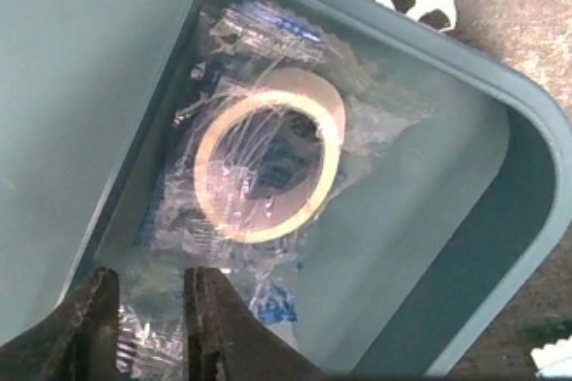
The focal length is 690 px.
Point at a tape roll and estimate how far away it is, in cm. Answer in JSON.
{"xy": [296, 91], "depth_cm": 13.1}
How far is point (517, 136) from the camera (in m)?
0.138
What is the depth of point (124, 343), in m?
0.159
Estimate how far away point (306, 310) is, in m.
0.168
